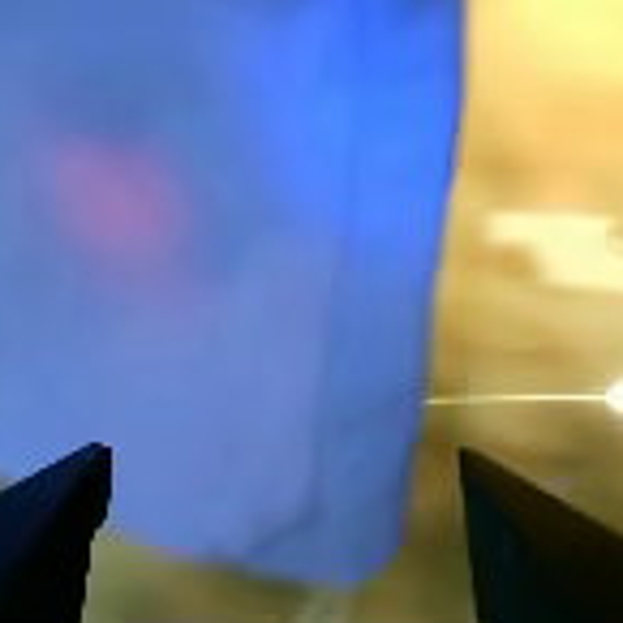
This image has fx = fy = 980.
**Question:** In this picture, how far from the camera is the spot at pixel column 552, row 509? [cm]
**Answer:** Roughly 14.2 cm from the viewpoint.

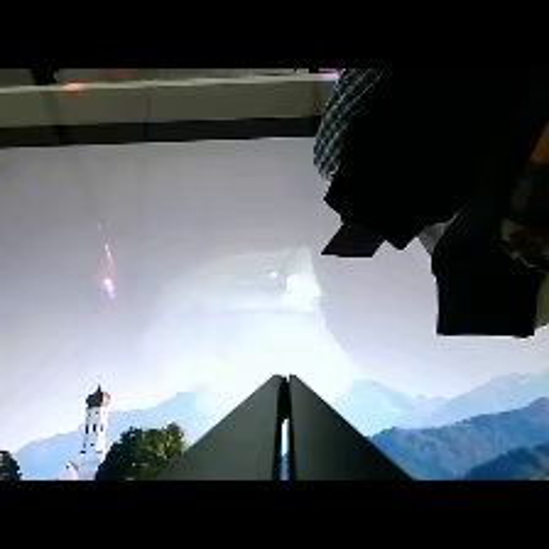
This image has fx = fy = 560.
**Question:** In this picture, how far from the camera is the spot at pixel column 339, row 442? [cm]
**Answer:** Roughly 11.9 cm from the viewpoint.

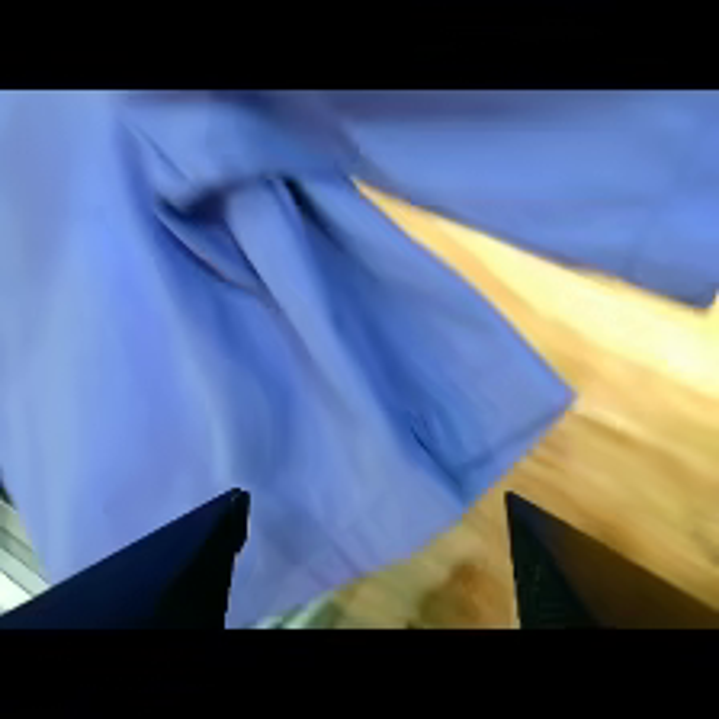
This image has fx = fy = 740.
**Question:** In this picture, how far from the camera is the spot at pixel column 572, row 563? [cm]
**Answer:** Roughly 12.7 cm from the viewpoint.

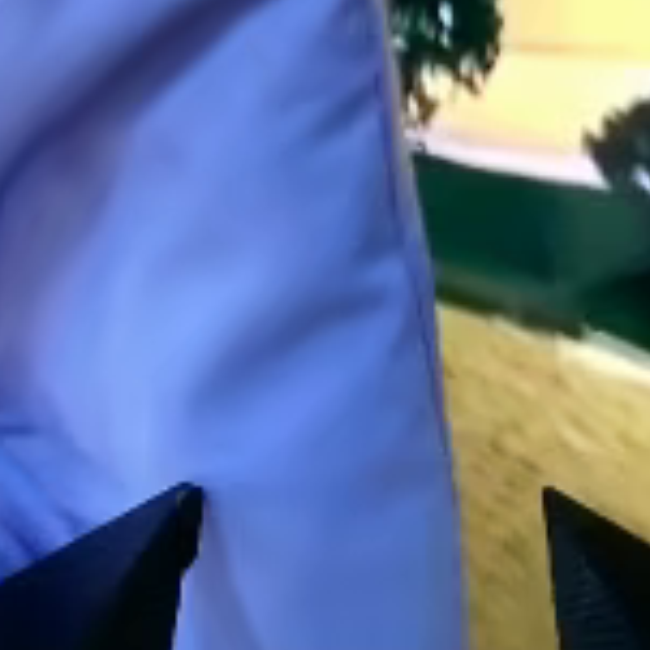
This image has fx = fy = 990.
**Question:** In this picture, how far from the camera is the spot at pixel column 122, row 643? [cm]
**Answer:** Roughly 12.9 cm from the viewpoint.

